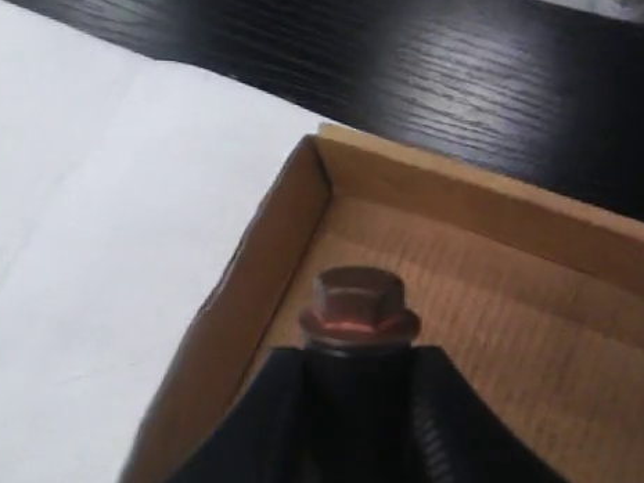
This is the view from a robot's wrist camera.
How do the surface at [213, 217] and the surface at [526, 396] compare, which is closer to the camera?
The surface at [526, 396]
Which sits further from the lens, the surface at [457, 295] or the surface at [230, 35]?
The surface at [230, 35]
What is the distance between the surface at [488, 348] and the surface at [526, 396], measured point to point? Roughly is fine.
20 mm
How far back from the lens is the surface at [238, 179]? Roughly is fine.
273 mm
